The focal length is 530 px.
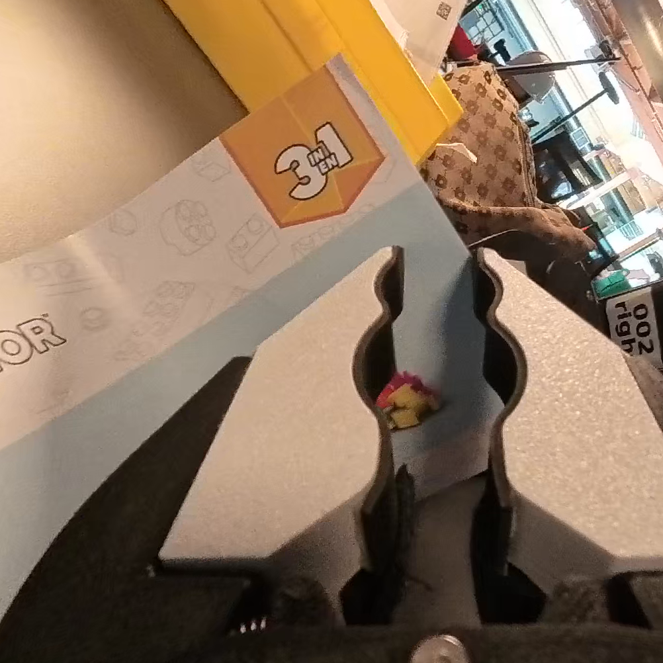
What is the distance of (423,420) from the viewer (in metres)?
0.155

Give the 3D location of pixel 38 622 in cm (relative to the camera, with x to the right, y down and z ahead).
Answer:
(-2.9, 3.1, 6.7)

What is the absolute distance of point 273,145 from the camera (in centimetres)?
15.7

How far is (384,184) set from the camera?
0.482ft

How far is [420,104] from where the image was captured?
0.305m

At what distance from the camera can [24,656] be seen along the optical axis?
0.064 m

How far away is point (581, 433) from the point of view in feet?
0.245

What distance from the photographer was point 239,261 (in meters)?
0.164

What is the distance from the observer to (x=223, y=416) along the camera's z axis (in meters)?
0.089

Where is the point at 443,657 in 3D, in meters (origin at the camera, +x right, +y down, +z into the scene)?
(0.012, 0.032, 0.052)

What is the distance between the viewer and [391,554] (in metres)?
0.205
